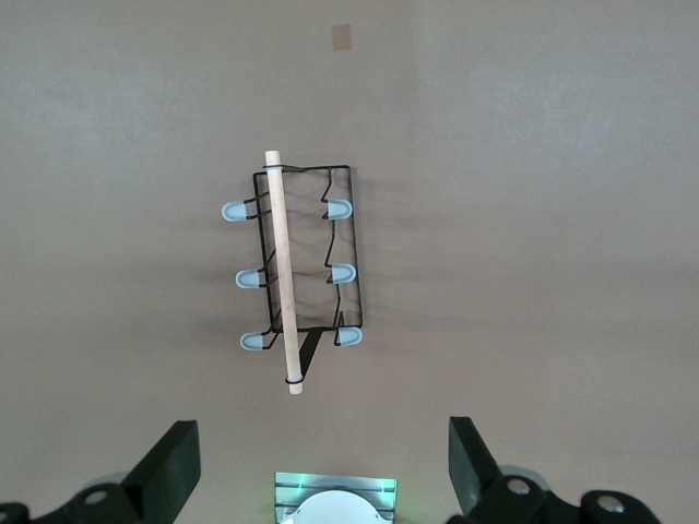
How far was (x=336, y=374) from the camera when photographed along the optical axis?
2.079ft

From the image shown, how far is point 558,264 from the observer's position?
57.9 cm

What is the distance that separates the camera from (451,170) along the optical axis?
1.840ft

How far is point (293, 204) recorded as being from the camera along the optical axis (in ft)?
1.913

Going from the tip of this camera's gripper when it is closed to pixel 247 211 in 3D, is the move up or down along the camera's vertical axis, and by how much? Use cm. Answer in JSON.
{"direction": "up", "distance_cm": 11.9}

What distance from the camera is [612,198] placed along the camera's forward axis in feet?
1.825

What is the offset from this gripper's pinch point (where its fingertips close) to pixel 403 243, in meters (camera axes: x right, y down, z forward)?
(0.080, -0.094, 0.422)

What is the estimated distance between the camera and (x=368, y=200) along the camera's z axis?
576 mm

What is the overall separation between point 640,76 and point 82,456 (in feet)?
3.245

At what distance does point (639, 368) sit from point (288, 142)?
1.934 feet

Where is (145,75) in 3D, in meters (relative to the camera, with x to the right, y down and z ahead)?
(-0.275, -0.253, 0.557)

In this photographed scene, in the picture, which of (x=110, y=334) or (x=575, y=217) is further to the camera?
(x=110, y=334)

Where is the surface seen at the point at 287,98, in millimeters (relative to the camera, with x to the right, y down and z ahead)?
(-85, -220, 553)

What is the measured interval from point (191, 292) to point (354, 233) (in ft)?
0.835

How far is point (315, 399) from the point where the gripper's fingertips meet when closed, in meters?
0.502

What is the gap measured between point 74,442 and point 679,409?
36.99 inches

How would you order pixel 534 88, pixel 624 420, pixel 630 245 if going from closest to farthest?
pixel 534 88, pixel 630 245, pixel 624 420

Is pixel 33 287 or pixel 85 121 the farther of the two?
pixel 33 287

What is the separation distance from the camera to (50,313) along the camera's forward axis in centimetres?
63.9

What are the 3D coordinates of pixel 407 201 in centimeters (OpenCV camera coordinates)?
(7.4, -8.8, 57.3)

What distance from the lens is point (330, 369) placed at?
2.074ft

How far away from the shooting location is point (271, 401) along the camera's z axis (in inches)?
25.58

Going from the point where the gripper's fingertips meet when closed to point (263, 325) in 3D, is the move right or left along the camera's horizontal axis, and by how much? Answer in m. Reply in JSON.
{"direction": "left", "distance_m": 0.121}

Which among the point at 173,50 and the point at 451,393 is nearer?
the point at 173,50

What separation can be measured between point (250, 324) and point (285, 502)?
0.310 metres

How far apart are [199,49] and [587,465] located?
32.10 inches

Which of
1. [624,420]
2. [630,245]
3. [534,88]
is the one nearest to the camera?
[534,88]
